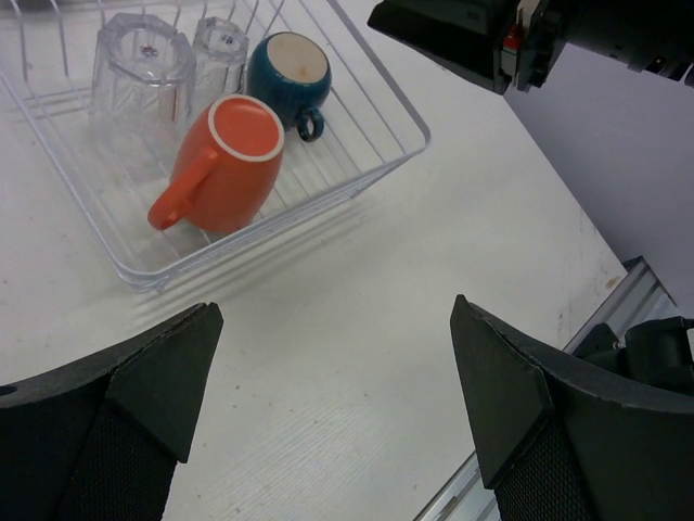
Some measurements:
- Which is further into the scene, the spot at (x=368, y=223) or the dish rack seen at (x=423, y=136)?
- The dish rack seen at (x=423, y=136)
- Which is further into the scene, the spot at (x=128, y=157) or the spot at (x=45, y=279)?
- The spot at (x=128, y=157)
- Which is further into the scene, the spot at (x=545, y=327) or the orange mug seen at (x=222, y=163)?
- The spot at (x=545, y=327)
- Which is further into the scene, the spot at (x=633, y=239) or the spot at (x=627, y=47)?
- The spot at (x=633, y=239)
